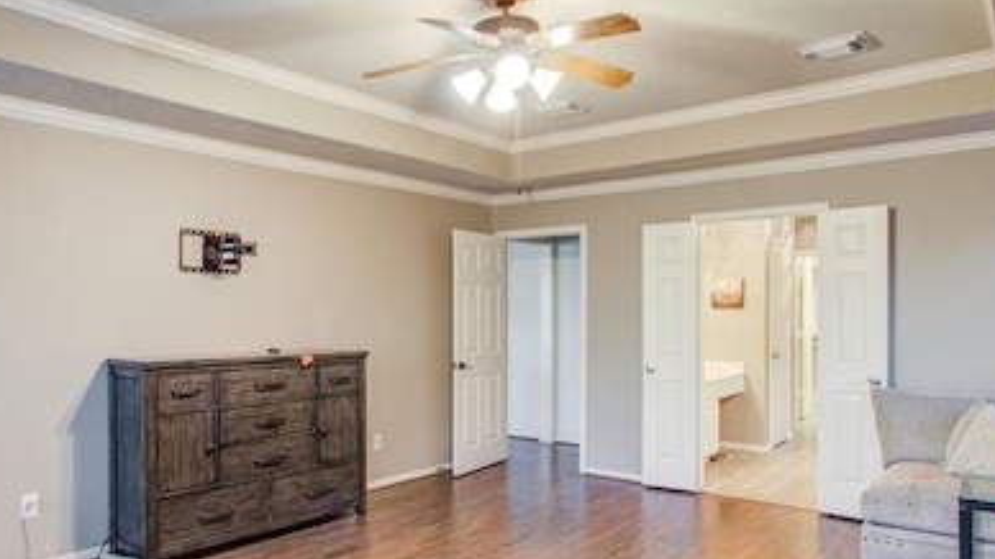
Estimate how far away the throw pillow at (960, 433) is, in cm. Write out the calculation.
Edges: (983, 400), (943, 463)
Physical size ≈ 40.4 cm
Apparent size = √((983 - 943)² + (463 - 400)²) = 75 px
Focal length ≈ 750 px
Depth = focal length · physical size / apparent size = 750 · 40.4 / 75 = 404.0 cm
